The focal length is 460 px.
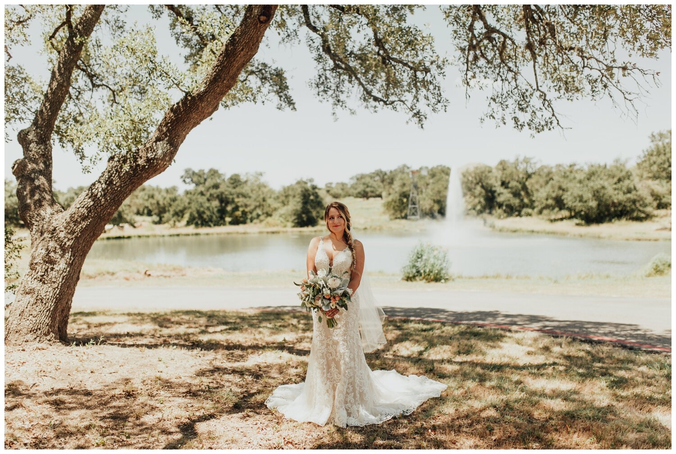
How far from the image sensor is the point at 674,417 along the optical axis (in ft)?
14.3

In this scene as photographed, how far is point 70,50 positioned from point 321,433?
6214mm

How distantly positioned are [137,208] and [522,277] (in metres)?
53.6

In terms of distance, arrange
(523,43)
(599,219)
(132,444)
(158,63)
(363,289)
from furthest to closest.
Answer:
(599,219)
(523,43)
(158,63)
(363,289)
(132,444)

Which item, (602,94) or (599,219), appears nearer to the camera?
(602,94)

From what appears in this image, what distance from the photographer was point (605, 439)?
3969 millimetres

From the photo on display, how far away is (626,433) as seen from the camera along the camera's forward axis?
13.4 feet

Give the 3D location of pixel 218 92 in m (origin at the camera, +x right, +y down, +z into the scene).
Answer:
(-1.53, -1.73, 5.93)

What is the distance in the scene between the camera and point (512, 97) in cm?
888

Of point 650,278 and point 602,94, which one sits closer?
point 602,94

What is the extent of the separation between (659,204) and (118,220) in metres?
52.0

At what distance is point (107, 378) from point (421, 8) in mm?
8031

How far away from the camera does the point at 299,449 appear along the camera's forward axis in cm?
386

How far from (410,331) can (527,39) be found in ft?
18.1

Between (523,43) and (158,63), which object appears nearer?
(158,63)

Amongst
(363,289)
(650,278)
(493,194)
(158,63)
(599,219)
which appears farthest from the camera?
(493,194)

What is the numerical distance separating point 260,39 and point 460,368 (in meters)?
4.87

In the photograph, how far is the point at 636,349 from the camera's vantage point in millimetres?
6805

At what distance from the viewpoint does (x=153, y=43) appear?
6332 mm

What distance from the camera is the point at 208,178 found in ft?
212

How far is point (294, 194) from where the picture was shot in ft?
189

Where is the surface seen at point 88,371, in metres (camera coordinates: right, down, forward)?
(-2.81, 1.63, 5.21)

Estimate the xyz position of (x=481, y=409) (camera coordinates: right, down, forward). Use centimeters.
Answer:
(140, 179, 454)
